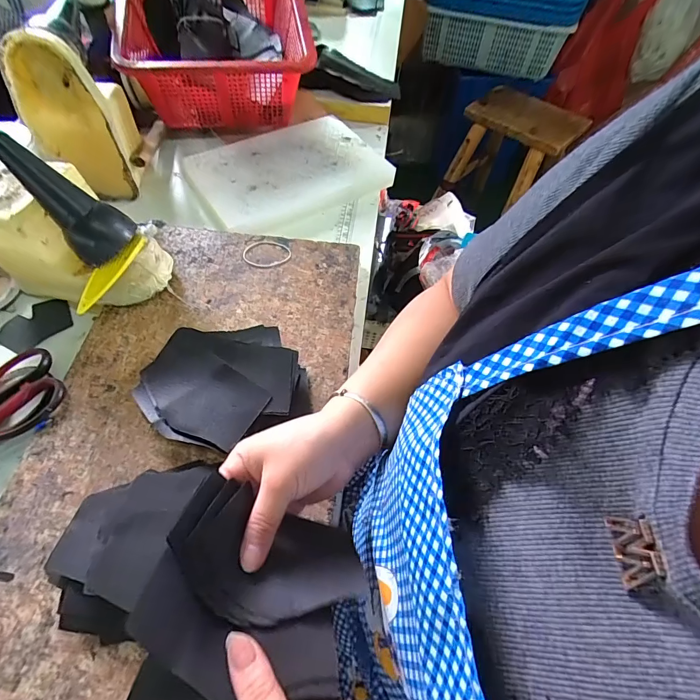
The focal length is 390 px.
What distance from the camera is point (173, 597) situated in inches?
7.84

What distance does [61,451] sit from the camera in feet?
1.155

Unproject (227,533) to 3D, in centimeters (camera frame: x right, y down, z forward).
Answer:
(-8.1, 12.1, 24.6)

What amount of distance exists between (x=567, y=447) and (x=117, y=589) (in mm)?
322

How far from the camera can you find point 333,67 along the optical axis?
2.429 ft

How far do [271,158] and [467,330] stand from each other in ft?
1.715

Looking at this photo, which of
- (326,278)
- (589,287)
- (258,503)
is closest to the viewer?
(589,287)

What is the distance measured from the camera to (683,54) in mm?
1304

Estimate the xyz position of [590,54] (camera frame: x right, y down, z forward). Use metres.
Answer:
(0.803, -0.989, 1.387)

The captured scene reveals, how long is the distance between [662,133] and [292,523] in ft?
1.010

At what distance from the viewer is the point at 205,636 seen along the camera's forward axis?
196 millimetres

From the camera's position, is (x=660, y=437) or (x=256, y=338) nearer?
(x=660, y=437)

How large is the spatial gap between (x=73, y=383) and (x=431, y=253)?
0.719 meters

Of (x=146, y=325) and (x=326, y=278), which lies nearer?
(x=146, y=325)

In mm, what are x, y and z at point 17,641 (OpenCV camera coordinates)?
(-252, 222, 272)

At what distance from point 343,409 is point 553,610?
0.172m

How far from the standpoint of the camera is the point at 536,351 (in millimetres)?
184

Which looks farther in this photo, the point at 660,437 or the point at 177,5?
the point at 177,5

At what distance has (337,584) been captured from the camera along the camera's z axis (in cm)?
24.2

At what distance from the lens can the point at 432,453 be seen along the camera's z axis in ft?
0.616

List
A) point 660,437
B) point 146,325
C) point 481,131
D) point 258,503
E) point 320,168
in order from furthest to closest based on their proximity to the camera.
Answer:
point 481,131
point 320,168
point 146,325
point 258,503
point 660,437

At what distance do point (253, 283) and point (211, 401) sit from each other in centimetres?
18.2

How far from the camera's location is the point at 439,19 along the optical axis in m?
1.379
